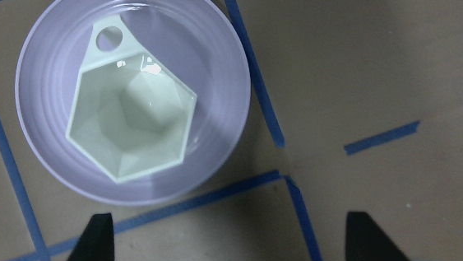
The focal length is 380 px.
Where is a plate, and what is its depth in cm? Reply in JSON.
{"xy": [169, 16], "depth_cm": 34.1}
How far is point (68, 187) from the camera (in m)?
0.351
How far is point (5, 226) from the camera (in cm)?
35.1
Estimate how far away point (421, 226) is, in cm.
35.5
